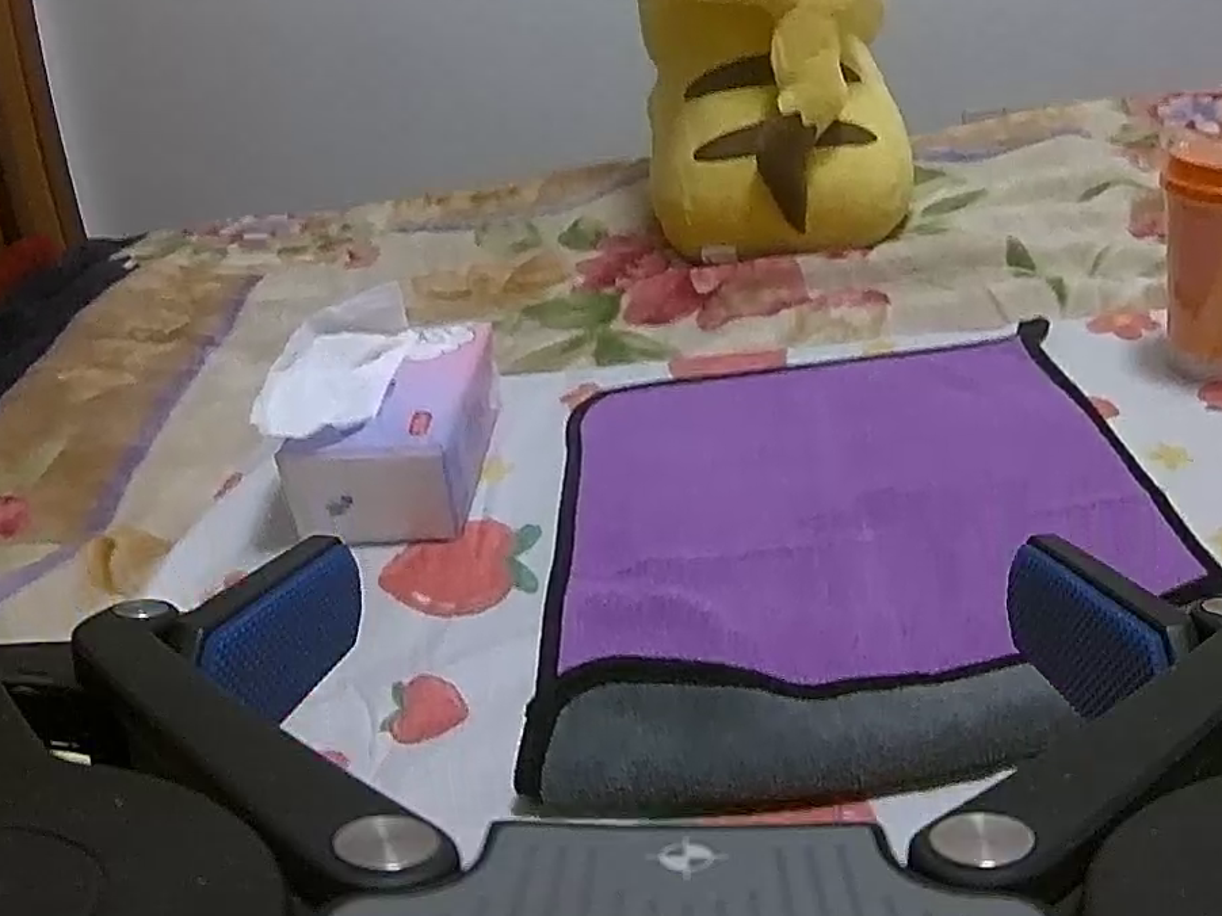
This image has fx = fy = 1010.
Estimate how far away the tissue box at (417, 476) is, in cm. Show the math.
True size ≈ 7.8 cm
Endpoints: (382, 403), (447, 538)
Size in the image = √((447 − 382)² + (538 − 403)²) = 150 px
Depth = focal length × true size ÷ size in the image = 1010 × 7.8 ÷ 150 = 52.5 cm
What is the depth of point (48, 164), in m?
1.733
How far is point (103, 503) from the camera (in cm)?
56.5
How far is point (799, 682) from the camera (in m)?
0.379
